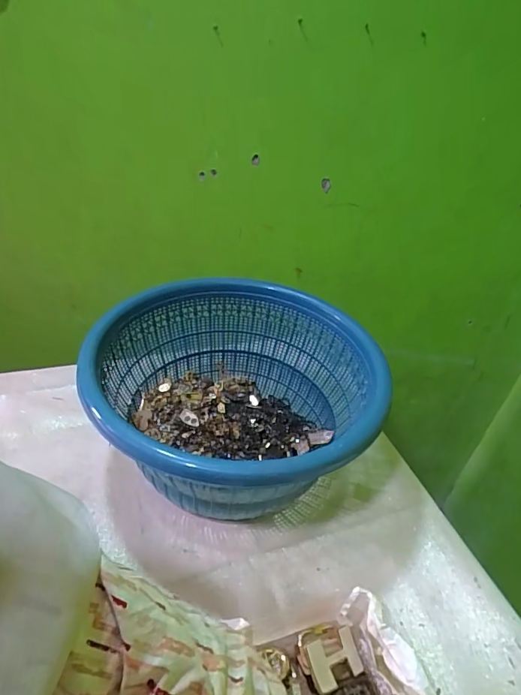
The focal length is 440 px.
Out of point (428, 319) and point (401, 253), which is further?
point (428, 319)

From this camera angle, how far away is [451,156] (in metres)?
0.905

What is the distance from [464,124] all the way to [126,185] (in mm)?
745

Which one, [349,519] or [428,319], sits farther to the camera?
[428,319]

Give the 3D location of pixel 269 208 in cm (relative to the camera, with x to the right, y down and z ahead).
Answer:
(2.5, -36.9, 117.8)

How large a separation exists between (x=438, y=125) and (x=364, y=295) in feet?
1.456

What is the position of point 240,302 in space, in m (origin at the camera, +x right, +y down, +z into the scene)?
(-0.033, -0.076, 0.743)

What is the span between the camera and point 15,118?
0.910 m

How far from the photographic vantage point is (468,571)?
22.51 inches

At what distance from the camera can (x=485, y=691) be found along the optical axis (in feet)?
1.557

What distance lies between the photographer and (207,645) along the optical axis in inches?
10.53

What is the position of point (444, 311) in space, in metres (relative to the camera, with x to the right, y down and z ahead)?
(0.485, -0.094, 1.170)

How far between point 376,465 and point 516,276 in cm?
67.3

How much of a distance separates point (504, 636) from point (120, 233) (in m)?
1.177

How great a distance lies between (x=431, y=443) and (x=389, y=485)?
823mm

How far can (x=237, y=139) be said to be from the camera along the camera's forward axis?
78.6 cm

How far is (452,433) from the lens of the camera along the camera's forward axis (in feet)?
4.501

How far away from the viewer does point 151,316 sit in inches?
26.83

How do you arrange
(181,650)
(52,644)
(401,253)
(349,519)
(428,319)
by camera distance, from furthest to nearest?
(428,319) → (401,253) → (349,519) → (181,650) → (52,644)

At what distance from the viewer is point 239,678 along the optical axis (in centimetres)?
26.2

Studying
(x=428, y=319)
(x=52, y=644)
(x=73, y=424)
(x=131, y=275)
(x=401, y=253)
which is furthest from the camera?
(x=131, y=275)

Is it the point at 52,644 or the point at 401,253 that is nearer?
the point at 52,644

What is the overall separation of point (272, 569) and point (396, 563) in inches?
6.36
